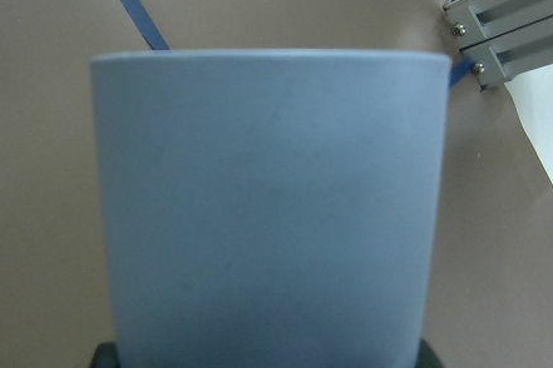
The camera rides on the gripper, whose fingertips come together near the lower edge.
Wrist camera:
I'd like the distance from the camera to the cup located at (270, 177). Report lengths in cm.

9.9

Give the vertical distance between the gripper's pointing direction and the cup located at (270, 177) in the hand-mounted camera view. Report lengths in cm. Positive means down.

-6.1

